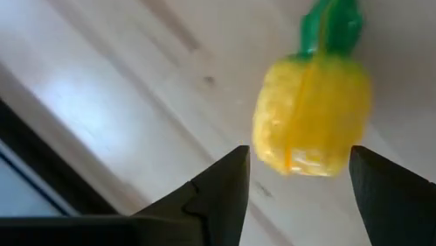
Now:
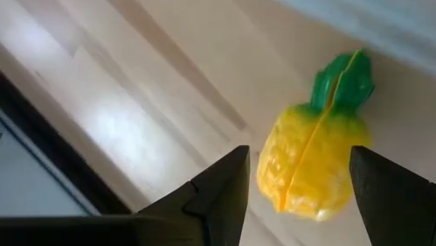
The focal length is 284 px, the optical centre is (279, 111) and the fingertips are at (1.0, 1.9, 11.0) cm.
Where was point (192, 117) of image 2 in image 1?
[133, 35]
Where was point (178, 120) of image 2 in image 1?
[114, 37]
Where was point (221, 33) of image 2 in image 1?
out of view
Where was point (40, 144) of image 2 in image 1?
out of view
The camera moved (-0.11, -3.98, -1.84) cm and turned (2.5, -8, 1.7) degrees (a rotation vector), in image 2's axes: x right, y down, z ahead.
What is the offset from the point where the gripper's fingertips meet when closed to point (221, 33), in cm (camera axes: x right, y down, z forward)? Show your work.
Same point in image 1: out of view, so can't triangulate
Depth ≈ 15.5 cm
Right of the camera = (x − centre x) × depth / focal length = (221 − 279) × 15.5 / 284 = -3.2 cm
Down from the camera = (y − centre y) × depth / focal length = (33 − 111) × 15.5 / 284 = -4.3 cm
From the fingertips = (right, down, depth) − fingertips = (-3.2, -4.3, 15.5) − (1.0, 1.9, 11.0) = (-4.2, -6.2, 4.5) cm
Would closing now pinch that exact spot? no
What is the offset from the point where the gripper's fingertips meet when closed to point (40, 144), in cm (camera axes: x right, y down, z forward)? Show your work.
Same point in image 1: out of view, so can't triangulate
Depth ≈ 22.1 cm
Right of the camera ≈ -18.9 cm
Down from the camera ≈ 2.6 cm
From the fingertips = (right, down, depth) − fingertips = (-18.9, 2.6, 22.1) − (1.0, 1.9, 11.0) = (-19.9, 0.7, 11.1) cm
Would closing now pinch that exact spot? no
